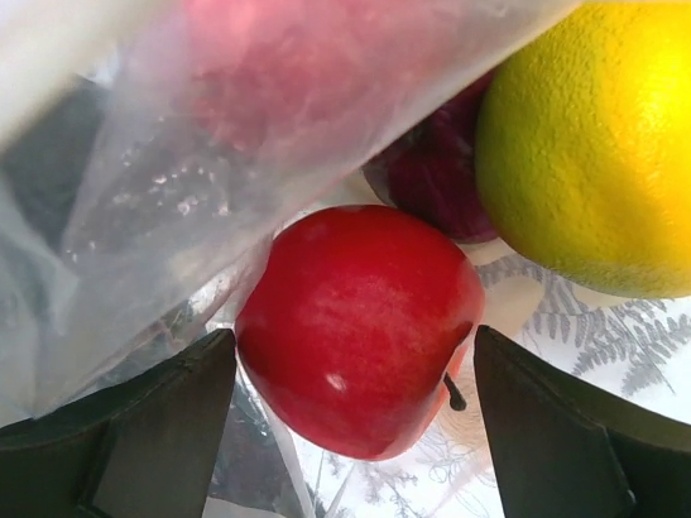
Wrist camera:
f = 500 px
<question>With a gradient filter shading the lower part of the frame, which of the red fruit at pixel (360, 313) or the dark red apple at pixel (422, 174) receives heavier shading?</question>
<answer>the red fruit</answer>
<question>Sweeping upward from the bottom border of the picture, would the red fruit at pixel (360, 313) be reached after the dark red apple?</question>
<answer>no</answer>
